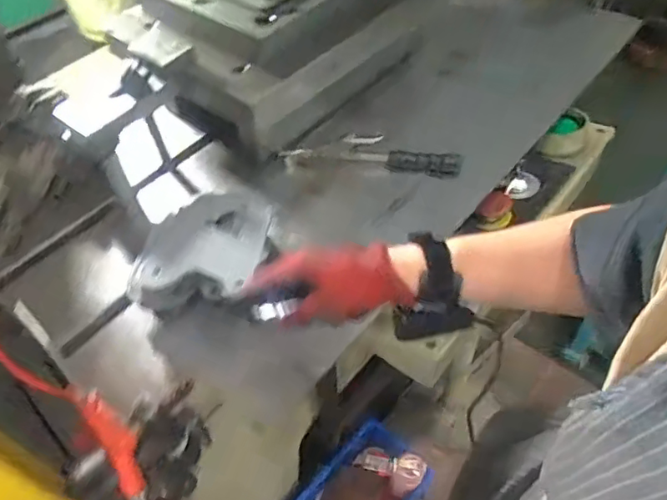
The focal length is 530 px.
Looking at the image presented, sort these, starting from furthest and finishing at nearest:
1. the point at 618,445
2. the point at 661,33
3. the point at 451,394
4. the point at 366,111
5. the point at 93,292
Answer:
the point at 661,33 → the point at 451,394 → the point at 366,111 → the point at 93,292 → the point at 618,445

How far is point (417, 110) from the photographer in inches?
38.24

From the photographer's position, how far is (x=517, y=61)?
1.06 m

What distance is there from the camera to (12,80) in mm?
860

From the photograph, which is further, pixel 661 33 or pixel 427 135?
pixel 661 33

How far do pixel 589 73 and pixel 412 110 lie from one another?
386 millimetres

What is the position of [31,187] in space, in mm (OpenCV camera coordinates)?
(-429, -89, 757)

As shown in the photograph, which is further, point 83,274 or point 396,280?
point 83,274

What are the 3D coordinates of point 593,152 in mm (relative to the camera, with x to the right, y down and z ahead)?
(430, -162, 895)

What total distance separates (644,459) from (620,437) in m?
0.02

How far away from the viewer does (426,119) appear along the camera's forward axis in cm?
98.2

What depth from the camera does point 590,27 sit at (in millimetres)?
1023

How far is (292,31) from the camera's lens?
77.2cm

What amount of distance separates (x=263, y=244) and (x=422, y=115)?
503 mm

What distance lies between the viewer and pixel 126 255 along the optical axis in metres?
0.71

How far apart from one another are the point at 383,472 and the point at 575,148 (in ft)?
2.84

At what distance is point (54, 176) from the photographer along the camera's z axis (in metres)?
0.76

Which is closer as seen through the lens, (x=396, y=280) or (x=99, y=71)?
(x=396, y=280)

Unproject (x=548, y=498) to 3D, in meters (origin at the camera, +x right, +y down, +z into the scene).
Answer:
(0.129, 0.150, 0.318)

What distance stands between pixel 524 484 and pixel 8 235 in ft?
2.34

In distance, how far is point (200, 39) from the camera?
2.487ft

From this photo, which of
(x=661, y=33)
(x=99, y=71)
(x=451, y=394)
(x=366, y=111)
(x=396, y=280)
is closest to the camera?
(x=396, y=280)

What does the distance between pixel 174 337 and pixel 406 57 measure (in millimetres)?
598
